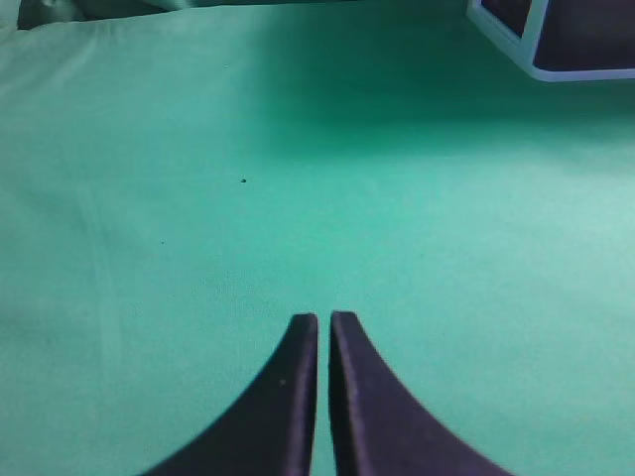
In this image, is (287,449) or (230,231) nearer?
(287,449)

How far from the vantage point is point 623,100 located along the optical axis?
19.25 inches

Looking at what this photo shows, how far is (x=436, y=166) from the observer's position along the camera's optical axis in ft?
1.30

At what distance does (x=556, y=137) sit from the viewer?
432 millimetres

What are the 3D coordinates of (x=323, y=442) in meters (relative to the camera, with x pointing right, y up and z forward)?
(0.003, -0.101, 0.225)

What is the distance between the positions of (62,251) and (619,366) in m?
0.33

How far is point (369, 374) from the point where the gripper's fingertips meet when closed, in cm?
3.4

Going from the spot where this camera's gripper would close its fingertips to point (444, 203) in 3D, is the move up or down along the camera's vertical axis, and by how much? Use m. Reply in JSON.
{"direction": "up", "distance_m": 0.045}

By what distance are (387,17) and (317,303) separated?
533 millimetres

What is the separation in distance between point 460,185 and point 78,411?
0.952 ft

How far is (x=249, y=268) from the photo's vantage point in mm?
308

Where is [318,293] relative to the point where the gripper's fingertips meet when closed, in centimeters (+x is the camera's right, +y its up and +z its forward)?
(-0.1, -1.1, 17.1)

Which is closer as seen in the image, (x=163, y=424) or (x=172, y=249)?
(x=163, y=424)

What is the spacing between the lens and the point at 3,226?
1.113 feet

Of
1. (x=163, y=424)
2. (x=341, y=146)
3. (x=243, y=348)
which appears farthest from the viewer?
(x=341, y=146)

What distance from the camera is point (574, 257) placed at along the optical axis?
1.032ft

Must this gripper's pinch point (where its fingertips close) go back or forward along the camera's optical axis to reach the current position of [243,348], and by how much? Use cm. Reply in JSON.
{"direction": "forward", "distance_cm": 14.1}

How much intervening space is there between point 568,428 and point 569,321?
0.218 ft

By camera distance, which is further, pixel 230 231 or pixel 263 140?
pixel 263 140

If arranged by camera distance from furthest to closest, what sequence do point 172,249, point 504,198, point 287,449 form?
point 504,198, point 172,249, point 287,449

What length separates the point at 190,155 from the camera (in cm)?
41.2

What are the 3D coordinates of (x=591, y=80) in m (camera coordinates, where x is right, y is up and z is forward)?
(0.292, 0.150, 0.525)

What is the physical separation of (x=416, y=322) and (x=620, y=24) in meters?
0.42

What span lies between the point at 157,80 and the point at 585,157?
42.1 cm

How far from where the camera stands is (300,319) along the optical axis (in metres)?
0.11

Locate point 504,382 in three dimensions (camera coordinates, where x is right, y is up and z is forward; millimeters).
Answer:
(94, -80, 246)

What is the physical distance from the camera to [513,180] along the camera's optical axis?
0.38 metres
